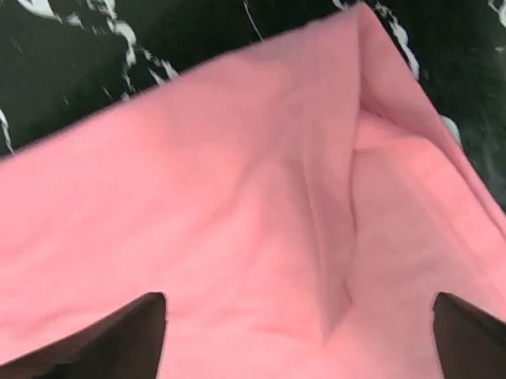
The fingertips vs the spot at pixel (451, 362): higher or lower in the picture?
higher
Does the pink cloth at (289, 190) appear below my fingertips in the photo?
no
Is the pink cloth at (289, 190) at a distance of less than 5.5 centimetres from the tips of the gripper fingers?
no
